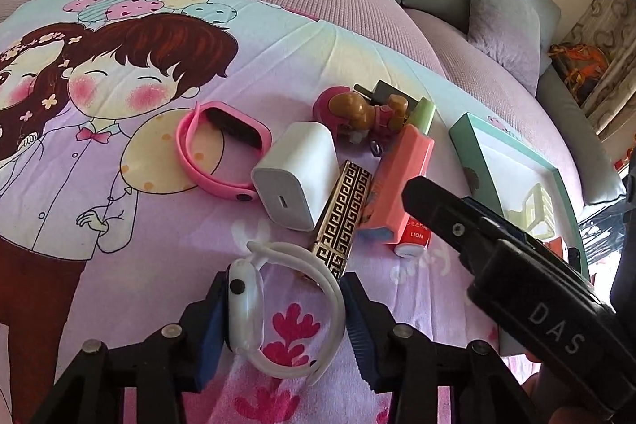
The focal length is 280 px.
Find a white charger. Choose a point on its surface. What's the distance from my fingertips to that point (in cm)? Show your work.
Where the fingertips would meet: pixel (283, 281), depth: about 13.1 cm
White charger: pixel (296, 177), depth: about 11.8 cm
Forward = object depth - fingertip depth = 11.8 - 13.1 = -1.3 cm
Right of the fingertips: about 0.6 cm
Down from the fingertips: about -4.9 cm
Distance = sqrt(forward^2 + right^2 + down^2) = sqrt((-1.3)^2 + 0.6^2 + (-4.9)^2) = 5.1 cm
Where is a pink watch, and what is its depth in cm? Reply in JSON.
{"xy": [229, 120], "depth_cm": 15.4}
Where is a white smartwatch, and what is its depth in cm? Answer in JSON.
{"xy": [246, 316], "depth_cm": 9.5}
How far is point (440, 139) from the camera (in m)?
0.234
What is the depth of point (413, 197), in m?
0.117
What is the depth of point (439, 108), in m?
0.260
